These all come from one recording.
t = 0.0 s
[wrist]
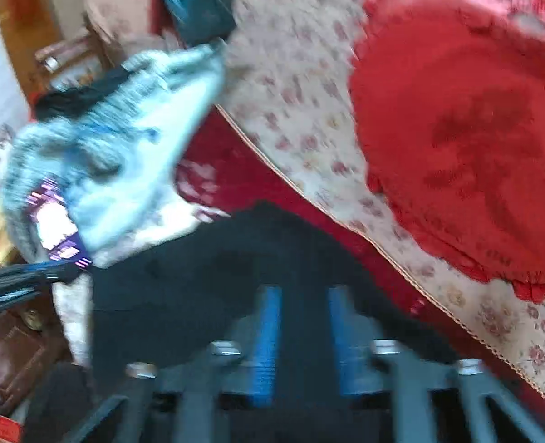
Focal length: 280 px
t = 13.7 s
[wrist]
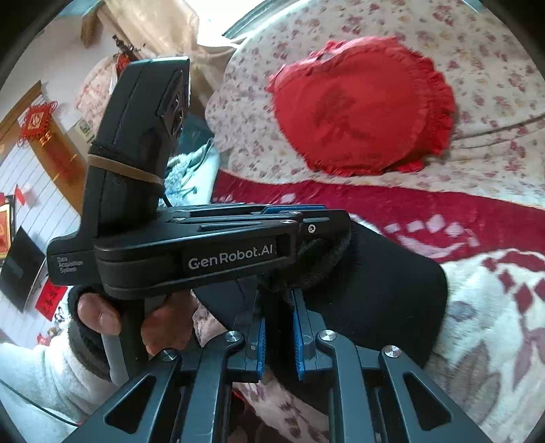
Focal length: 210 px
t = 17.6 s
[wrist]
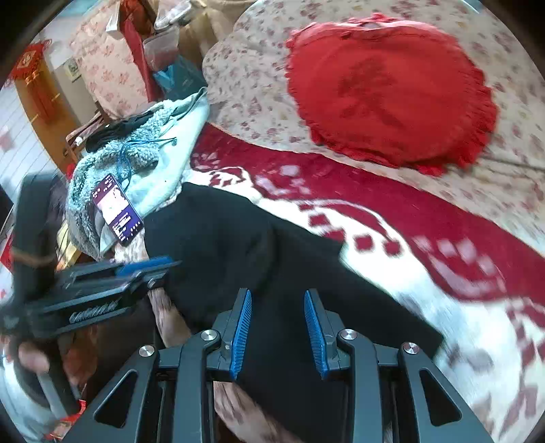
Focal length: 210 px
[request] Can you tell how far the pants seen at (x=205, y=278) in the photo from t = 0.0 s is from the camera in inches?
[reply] Around 9.8 inches
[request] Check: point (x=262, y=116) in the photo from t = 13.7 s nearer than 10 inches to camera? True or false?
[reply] False
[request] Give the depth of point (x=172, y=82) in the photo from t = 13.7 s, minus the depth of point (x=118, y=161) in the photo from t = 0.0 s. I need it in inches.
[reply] -12.3 inches
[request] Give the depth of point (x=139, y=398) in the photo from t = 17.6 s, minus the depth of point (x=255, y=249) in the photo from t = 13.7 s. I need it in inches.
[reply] -1.5 inches
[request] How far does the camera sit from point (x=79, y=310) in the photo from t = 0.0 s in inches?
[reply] Around 11.9 inches
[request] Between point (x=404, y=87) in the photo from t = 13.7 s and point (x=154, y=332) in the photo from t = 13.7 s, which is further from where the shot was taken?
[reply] Point (x=404, y=87) in the photo from t = 13.7 s
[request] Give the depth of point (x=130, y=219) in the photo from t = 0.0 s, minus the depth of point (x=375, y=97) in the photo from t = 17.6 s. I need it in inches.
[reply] 5.0 inches
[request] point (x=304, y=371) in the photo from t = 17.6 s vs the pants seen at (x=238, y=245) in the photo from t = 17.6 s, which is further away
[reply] The pants seen at (x=238, y=245) in the photo from t = 17.6 s
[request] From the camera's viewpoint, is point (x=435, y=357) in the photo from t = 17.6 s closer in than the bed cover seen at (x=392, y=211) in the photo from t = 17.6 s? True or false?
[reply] True
